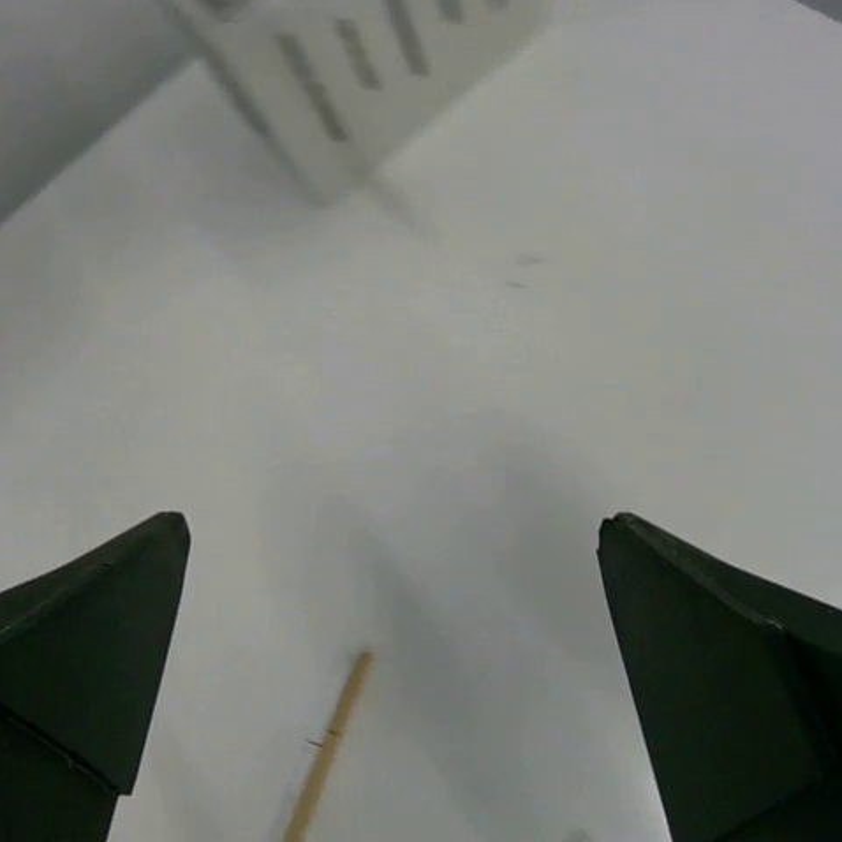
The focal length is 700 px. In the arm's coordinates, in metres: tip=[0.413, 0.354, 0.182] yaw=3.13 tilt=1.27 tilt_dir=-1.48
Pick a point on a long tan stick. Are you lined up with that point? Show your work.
Long tan stick: at (328, 754)
Spot straight below the gripper: (531, 630)
Offset right in the image ≈ -0.099 m
Offset up in the image ≈ -0.052 m
Image right, in the arm's axes = (cos(yaw), sin(yaw)) = (cos(3.13), sin(3.13)) = (-1.000, 0.012)
Image up, in the arm's axes = (-sin(yaw), cos(yaw)) = (-0.012, -1.000)
Move = offset right × image right + offset up × image up = -0.099 × (-1.000, 0.012) + (-0.052) × (-0.012, -1.000) = (0.100, 0.051) m
Target = tip + move = (0.413, 0.354) + (0.100, 0.051) = (0.513, 0.405) m
Length of the move = √(0.100² + 0.051²) = 0.112 m
Lined up (within 0.02 m)? 0.112 ≥ 0.02, so no
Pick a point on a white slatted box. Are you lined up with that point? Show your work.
White slatted box: at (358, 67)
Spot straight below the gripper: (531, 630)
Offset right in the image ≈ -0.062 m
Offset up in the image ≈ 0.299 m
Image right, in the arm's axes = (cos(yaw), sin(yaw)) = (cos(3.13), sin(3.13)) = (-1.000, 0.012)
Image up, in the arm's axes = (-sin(yaw), cos(yaw)) = (-0.012, -1.000)
Move = offset right × image right + offset up × image up = -0.062 × (-1.000, 0.012) + 0.299 × (-0.012, -1.000) = (0.058, -0.300) m
Target = tip + move = (0.413, 0.354) + (0.058, -0.300) = (0.471, 0.054) m
Length of the move = √(0.058² + (-0.300)²) = 0.306 m
Lined up (within 0.02 m)? 0.306 ≥ 0.02, so no
